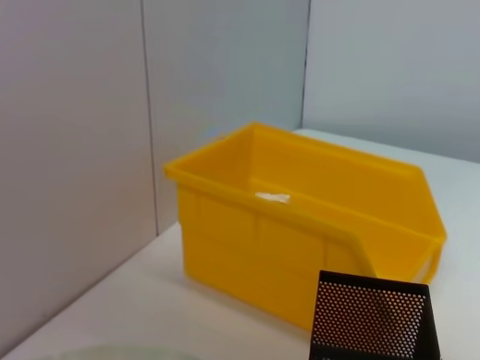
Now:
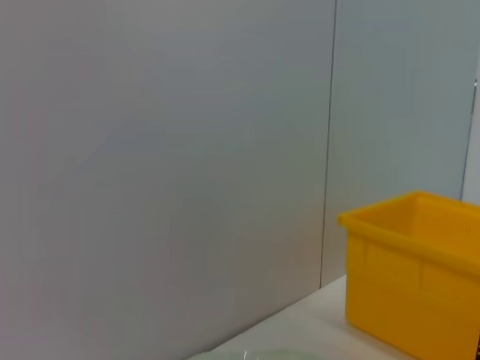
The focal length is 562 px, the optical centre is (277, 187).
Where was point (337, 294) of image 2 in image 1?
[175, 241]
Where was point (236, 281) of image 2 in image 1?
[47, 254]
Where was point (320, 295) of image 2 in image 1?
[156, 244]
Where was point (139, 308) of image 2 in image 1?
out of view
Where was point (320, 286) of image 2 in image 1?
[157, 233]
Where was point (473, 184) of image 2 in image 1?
[314, 95]
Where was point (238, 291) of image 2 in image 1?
[51, 265]
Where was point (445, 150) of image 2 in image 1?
[283, 63]
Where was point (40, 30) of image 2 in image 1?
out of view
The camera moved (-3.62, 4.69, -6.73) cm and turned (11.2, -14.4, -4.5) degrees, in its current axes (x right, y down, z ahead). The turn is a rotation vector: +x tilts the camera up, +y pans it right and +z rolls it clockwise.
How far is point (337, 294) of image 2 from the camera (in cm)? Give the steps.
Same point in image 1: (175, 241)
Lens distortion: small
Without the rotation = (175, 241) rotated by (-11.2, 14.4, 4.5) degrees = (308, 351)
Shift in y = 351 − 294 = 57 px
Pixels from centre = 351 − 187 = 164 px
Depth = (focal length × move down − pixels from centre × move ahead) ÷ shift = (562 × 4.69 − 164 × (-6.73)) ÷ 57 = (2635.78 − (-1103.72)) ÷ 57 = 3739.5 ÷ 57 = 65.6 cm
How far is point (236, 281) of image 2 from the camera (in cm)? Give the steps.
Same point in image 1: (47, 254)
Lens distortion: small
Without the rotation = (47, 254) rotated by (-11.2, 14.4, 4.5) degrees = (185, 349)
Shift in y = 349 − 281 = 68 px
Pixels from centre = 349 − 187 = 162 px
Depth = (focal length × move down − pixels from centre × move ahead) ÷ shift = (562 × 4.69 − 162 × (-6.73)) ÷ 68 = (2635.78 − (-1090.26)) ÷ 68 = 3726.04 ÷ 68 = 54.8 cm
